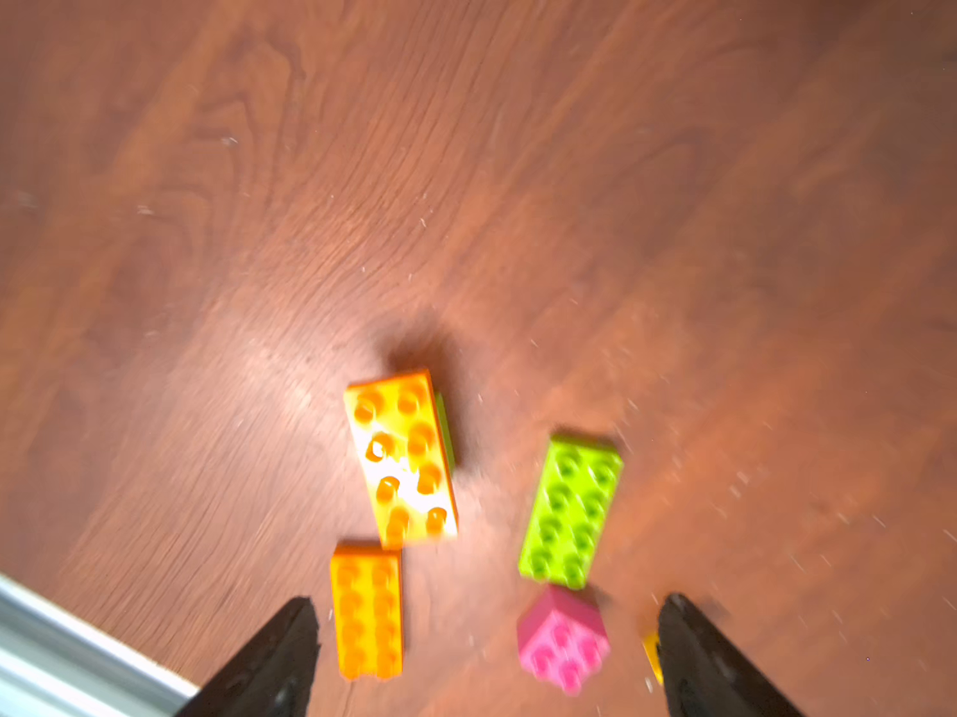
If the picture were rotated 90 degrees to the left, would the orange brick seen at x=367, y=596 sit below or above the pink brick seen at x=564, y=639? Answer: below
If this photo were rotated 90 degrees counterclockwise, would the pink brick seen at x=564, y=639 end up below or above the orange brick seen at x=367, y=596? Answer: above
